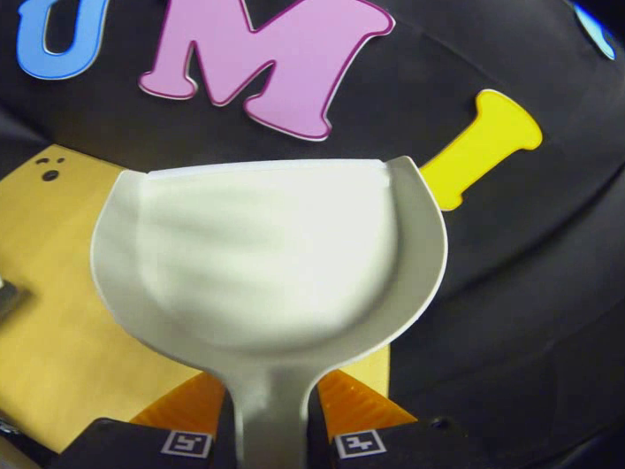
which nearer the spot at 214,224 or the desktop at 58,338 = spot at 214,224
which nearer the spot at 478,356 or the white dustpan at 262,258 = white dustpan at 262,258
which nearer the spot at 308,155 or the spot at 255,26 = spot at 255,26
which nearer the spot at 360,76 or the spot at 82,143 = spot at 360,76
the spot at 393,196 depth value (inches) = 7.6
